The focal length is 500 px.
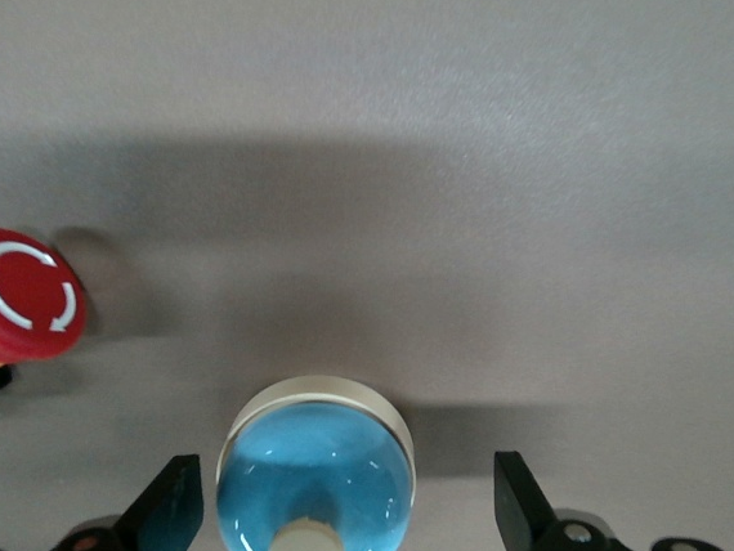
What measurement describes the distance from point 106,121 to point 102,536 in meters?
0.107

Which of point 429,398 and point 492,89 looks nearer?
point 492,89

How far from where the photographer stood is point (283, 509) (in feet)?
0.434

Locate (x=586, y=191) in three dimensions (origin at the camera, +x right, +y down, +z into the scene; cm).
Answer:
(6.5, -2.5, 14.5)

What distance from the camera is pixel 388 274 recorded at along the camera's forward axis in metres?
0.152

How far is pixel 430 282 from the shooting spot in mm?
152

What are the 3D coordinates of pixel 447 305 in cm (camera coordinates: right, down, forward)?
(2.5, 0.9, 15.4)

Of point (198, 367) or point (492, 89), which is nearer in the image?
point (492, 89)

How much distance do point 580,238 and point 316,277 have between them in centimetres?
8.0

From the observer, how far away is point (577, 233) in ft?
0.484

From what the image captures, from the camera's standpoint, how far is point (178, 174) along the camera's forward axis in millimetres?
145

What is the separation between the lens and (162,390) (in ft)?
0.529

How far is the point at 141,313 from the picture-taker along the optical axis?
0.155 metres

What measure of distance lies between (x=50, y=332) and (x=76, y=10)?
0.087 metres

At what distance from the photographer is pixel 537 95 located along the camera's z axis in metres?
0.139
